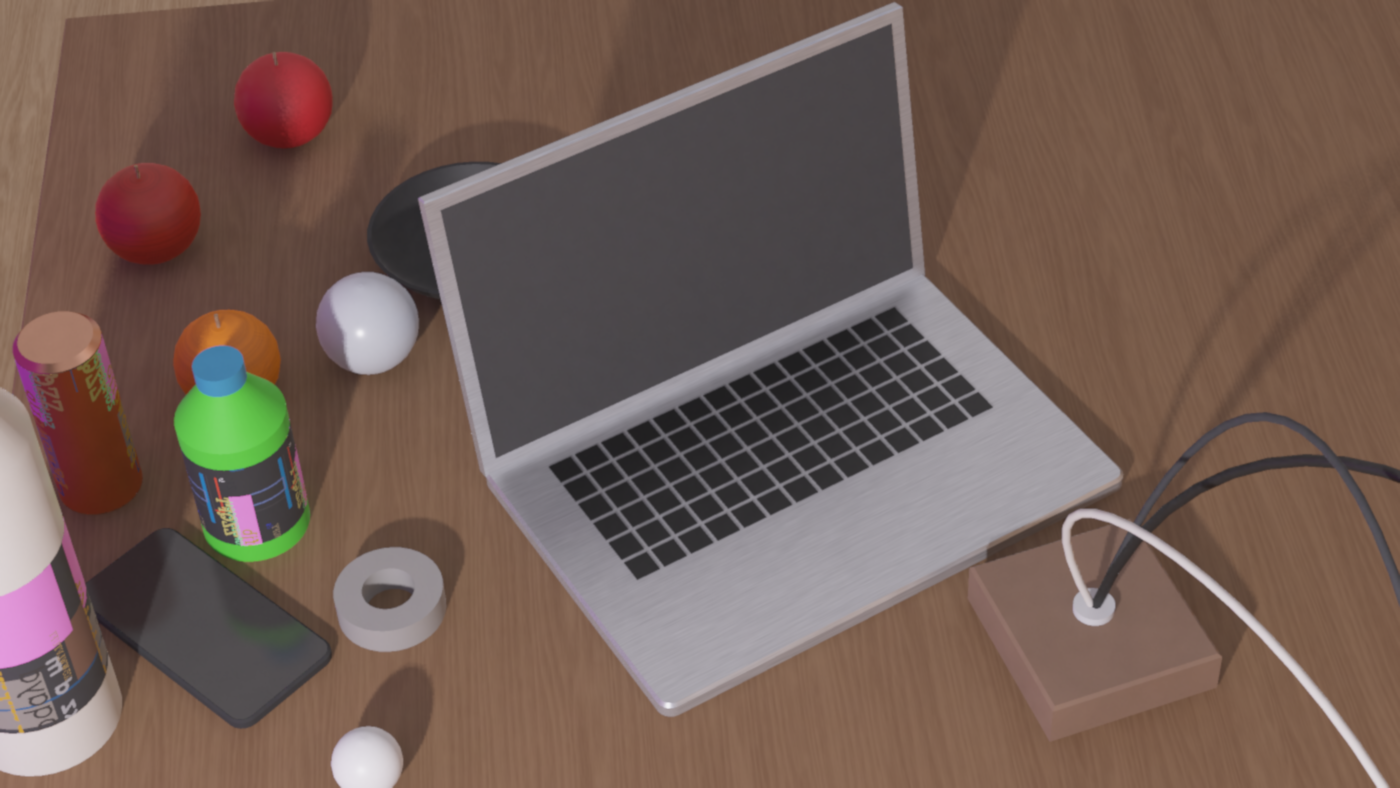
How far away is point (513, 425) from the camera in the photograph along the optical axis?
156.7cm

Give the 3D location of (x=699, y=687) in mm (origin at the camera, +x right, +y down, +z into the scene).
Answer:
(0, 170, 1450)

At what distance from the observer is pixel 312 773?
4.700 ft

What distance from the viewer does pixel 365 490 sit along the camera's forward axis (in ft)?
5.20

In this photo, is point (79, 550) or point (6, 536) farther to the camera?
point (79, 550)

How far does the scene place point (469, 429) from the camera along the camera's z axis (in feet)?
5.32

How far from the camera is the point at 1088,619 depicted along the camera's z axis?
1.44 meters

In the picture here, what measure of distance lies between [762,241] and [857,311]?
0.333 ft

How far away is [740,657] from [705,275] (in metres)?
0.26

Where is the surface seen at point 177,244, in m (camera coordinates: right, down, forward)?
(-0.358, -0.102, 1.717)

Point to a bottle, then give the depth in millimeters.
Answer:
[241, 459], 1484 millimeters

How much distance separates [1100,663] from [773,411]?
291 mm

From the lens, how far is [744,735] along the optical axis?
1.44 meters

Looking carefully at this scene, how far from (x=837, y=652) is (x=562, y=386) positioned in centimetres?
24.8

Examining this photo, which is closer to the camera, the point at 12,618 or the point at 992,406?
the point at 12,618

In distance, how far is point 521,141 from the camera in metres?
1.82

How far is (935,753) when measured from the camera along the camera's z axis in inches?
56.10
